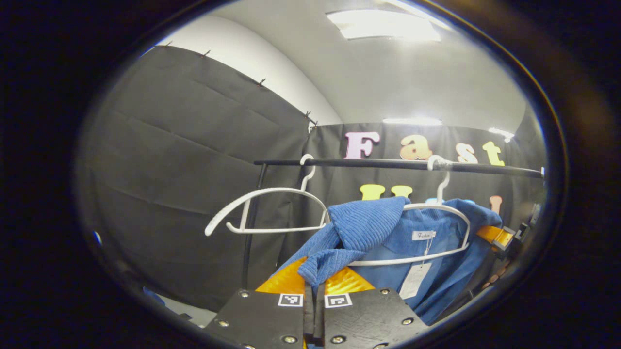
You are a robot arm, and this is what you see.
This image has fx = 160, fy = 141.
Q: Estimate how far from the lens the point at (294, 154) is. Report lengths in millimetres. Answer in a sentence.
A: From the viewpoint of this photo, the point at (294, 154) is 1327 millimetres away.
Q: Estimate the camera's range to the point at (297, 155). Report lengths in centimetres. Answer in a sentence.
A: The z-distance from the camera to the point at (297, 155) is 134.7 centimetres.
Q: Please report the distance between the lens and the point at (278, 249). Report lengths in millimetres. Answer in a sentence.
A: The point at (278, 249) sits 1056 millimetres from the camera.
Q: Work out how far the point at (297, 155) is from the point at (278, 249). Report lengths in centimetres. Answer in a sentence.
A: The point at (297, 155) and the point at (278, 249) are 90.2 centimetres apart.
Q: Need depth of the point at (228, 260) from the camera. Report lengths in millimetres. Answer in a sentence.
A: The point at (228, 260) lies at roughly 824 millimetres from the camera.
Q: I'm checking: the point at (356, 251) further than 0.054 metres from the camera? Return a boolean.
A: True
